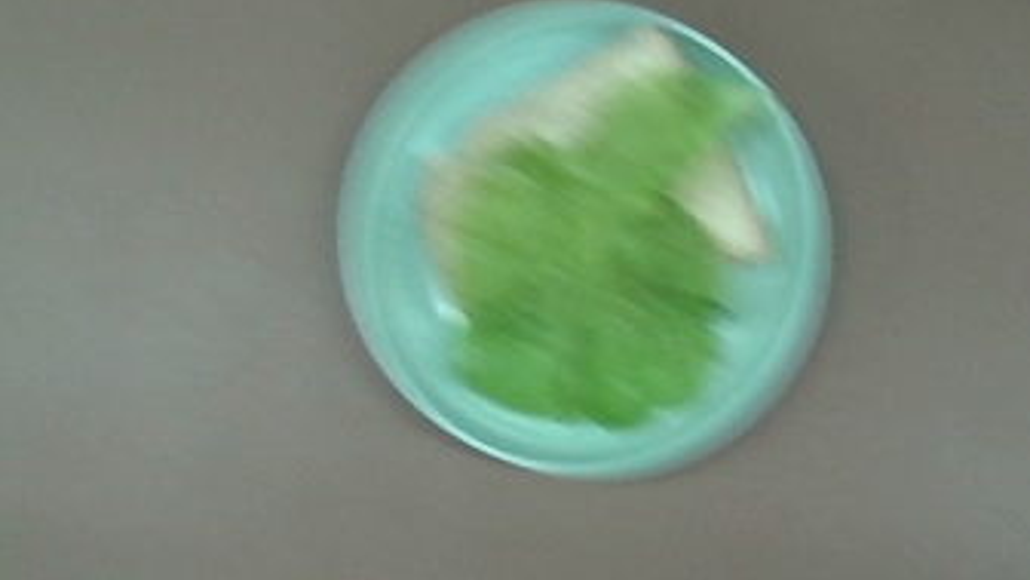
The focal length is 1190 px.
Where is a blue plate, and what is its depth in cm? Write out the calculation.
Position in the image: (507, 53)
Edges: (341, 239), (829, 239)
Span in pixels = 829 - 341 = 488 px
Physical span ≈ 20.6 cm
Depth = focal length * physical span / span in pixels = 1190 * 20.6 / 488 = 50.2 cm
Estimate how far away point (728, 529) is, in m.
0.52
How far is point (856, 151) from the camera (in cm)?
51.8
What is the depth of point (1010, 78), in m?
0.52
